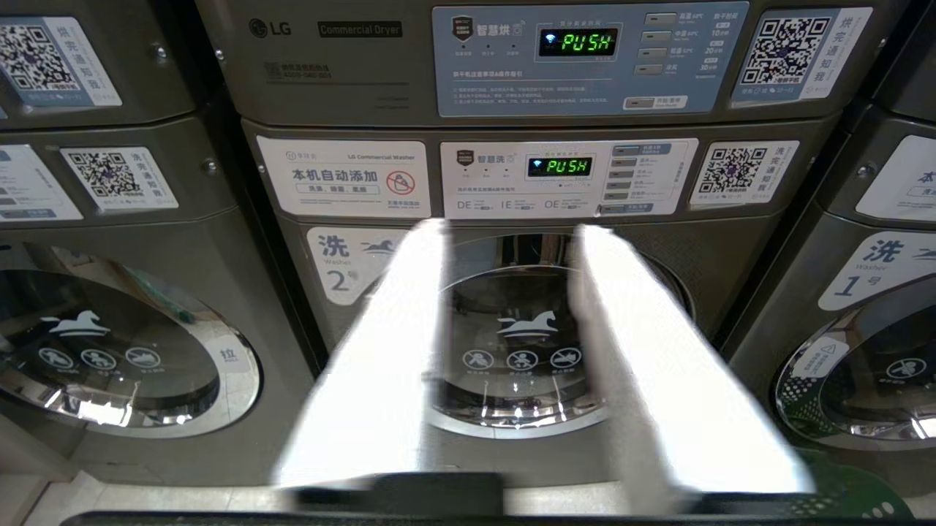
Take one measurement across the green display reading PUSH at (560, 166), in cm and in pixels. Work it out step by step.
Actual size: about 6.9 cm
Endpoints: (528, 167), (590, 166)
Size in pixels = sqrt((590 - 528)^2 + (167 - 166)^2) = 62 px
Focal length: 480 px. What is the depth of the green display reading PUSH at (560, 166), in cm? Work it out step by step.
Distance = focal length * actual size / size in pixels = 480 * 6.9 / 62 = 53.4 cm
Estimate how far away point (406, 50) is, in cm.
44.4
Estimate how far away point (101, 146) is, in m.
0.528
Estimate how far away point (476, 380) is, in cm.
85.0
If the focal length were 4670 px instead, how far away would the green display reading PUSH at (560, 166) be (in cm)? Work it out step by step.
Distance = focal length * actual size / size in pixels = 4670 * 6.9 / 62 = 519.7 cm
